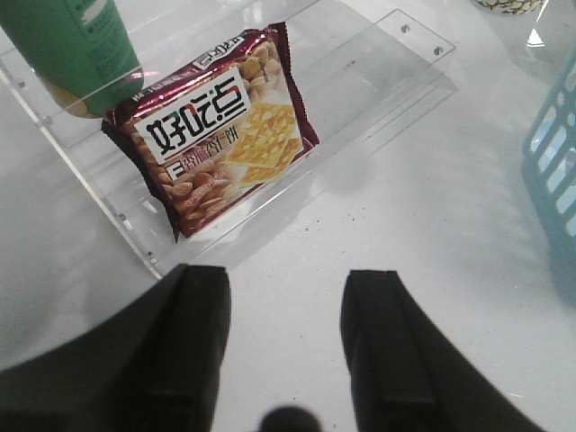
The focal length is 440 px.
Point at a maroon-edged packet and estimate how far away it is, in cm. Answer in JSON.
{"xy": [219, 130], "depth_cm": 31.7}
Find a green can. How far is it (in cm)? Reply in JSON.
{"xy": [75, 44], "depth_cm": 26.1}
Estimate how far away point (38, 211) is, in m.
0.397
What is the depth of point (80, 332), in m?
0.342
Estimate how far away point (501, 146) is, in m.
0.411
